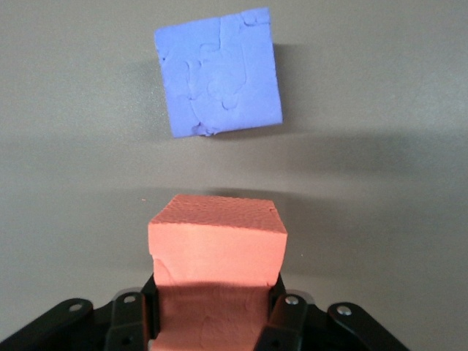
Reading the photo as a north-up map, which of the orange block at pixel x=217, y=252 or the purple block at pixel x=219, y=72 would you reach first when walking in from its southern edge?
the orange block
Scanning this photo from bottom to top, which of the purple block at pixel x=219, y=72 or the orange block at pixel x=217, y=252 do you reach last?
the purple block
